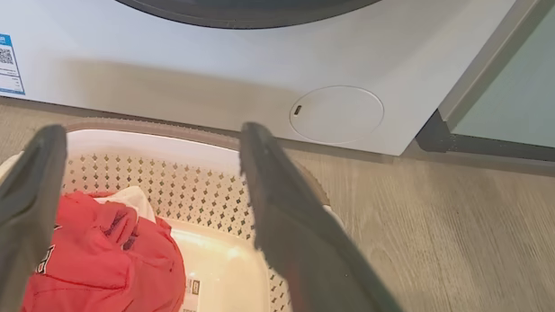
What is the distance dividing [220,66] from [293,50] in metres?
0.09

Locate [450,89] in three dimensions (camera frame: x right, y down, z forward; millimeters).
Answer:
(191, -78, 556)

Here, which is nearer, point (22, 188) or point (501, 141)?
point (22, 188)

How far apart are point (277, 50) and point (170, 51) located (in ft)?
0.40

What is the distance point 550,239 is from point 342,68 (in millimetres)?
372

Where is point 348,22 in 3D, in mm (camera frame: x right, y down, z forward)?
(72, -137, 470)

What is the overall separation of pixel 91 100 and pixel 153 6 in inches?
8.91

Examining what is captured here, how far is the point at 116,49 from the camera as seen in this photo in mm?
492

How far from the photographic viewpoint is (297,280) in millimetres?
80

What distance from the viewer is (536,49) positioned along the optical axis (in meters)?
0.52

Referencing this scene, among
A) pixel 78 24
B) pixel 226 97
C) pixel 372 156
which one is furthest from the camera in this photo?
pixel 372 156

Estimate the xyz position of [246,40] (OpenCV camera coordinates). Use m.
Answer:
(-0.033, -0.127, 0.487)

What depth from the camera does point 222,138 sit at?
1.451 ft

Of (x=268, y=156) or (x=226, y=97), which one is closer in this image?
(x=268, y=156)

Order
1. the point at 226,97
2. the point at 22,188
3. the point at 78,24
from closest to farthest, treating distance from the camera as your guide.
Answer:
the point at 22,188
the point at 78,24
the point at 226,97

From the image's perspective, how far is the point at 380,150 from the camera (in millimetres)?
654

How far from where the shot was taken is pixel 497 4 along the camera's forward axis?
460mm

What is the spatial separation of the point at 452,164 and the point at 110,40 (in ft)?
1.69

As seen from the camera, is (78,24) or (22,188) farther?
(78,24)

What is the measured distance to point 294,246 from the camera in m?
0.08

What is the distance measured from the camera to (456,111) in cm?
60.7

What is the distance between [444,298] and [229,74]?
352 mm

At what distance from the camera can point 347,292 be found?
7.1 centimetres
